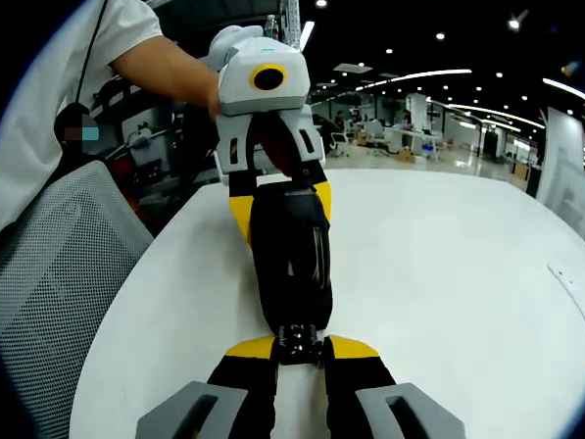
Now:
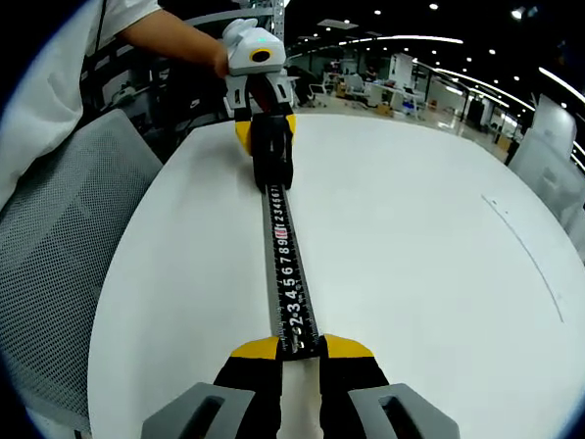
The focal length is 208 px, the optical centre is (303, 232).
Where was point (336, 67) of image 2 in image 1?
[355, 114]
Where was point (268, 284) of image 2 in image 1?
out of view
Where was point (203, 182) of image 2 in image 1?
[190, 288]
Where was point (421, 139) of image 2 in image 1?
[469, 195]
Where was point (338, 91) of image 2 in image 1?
[359, 139]
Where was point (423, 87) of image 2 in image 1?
[439, 126]
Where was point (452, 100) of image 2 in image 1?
[467, 135]
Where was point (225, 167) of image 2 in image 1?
[225, 260]
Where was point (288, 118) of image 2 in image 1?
[319, 190]
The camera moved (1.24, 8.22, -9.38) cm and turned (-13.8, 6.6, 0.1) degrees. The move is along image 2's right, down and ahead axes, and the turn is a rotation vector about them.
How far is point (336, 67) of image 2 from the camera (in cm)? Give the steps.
Same point in image 1: (355, 114)
Lens distortion: too large to triangulate
Depth: about 396.9 cm
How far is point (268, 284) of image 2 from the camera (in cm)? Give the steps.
Same point in image 1: out of view, so can't triangulate
Depth: about 14.9 cm
